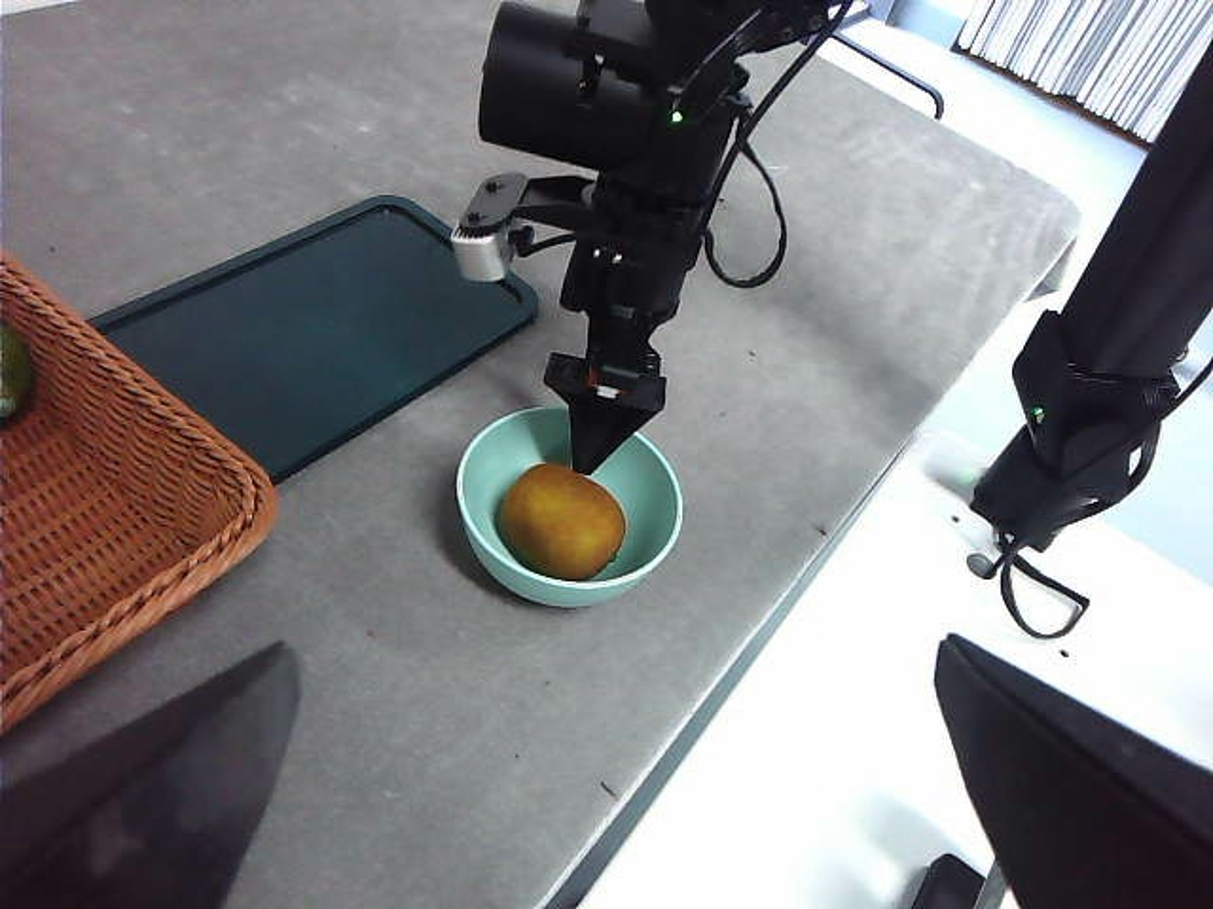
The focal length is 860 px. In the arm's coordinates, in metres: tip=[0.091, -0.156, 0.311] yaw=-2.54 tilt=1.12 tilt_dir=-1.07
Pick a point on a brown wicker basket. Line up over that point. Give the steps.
Brown wicker basket: pixel (95, 493)
Where the gripper would land: below the image
Gap right in the image ≈ -0.221 m
Gap up in the image ≈ 0.226 m
Image right, in the arm's axes = (cos(yaw), sin(yaw)) = (cos(-2.54), sin(-2.54)) = (-0.824, -0.566)
Image up, in the arm's axes = (-sin(yaw), cos(yaw)) = (0.566, -0.824)
Move = gap right * image right + gap up * image up = -0.221 * (-0.824, -0.566) + 0.226 * (0.566, -0.824) = (0.310, -0.061) m
New position = tip + move = (0.091, -0.156) + (0.310, -0.061) = (0.401, -0.217) m
Distance to move = sqrt(0.310^2 + (-0.061)^2) = 0.316 m
Lined up before moving (within 0.02 m)? 0.316 >= 0.02, so no
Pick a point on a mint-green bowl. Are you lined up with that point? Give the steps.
Mint-green bowl: pixel (654, 502)
Where the gripper would land: below the image
Gap right in the image ≈ 0.070 m
Gap up in the image ≈ 0.255 m
Image right, in the arm's axes = (cos(yaw), sin(yaw)) = (cos(-2.54), sin(-2.54)) = (-0.824, -0.566)
Image up, in the arm's axes = (-sin(yaw), cos(yaw)) = (0.566, -0.824)
Move = gap right * image right + gap up * image up = 0.070 * (-0.824, -0.566) + 0.255 * (0.566, -0.824) = (0.087, -0.250) m
New position = tip + move = (0.091, -0.156) + (0.087, -0.250) = (0.178, -0.406) m
Distance to move = sqrt(0.087^2 + (-0.250)^2) = 0.265 m
Lined up (within 0.02 m)? 0.265 >= 0.02, so no
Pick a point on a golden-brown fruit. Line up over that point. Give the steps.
Golden-brown fruit: pixel (561, 521)
Where the gripper would land: below the image
Gap right in the image ≈ 0.016 m
Gap up in the image ≈ 0.227 m
Image right, in the arm's axes = (cos(yaw), sin(yaw)) = (cos(-2.54), sin(-2.54)) = (-0.824, -0.566)
Image up, in the arm's axes = (-sin(yaw), cos(yaw)) = (0.566, -0.824)
Move = gap right * image right + gap up * image up = 0.016 * (-0.824, -0.566) + 0.227 * (0.566, -0.824) = (0.115, -0.196) m
New position = tip + move = (0.091, -0.156) + (0.115, -0.196) = (0.206, -0.352) m
Distance to move = sqrt(0.115^2 + (-0.196)^2) = 0.227 m
Lined up before moving (within 0.02 m)? 0.227 >= 0.02, so no
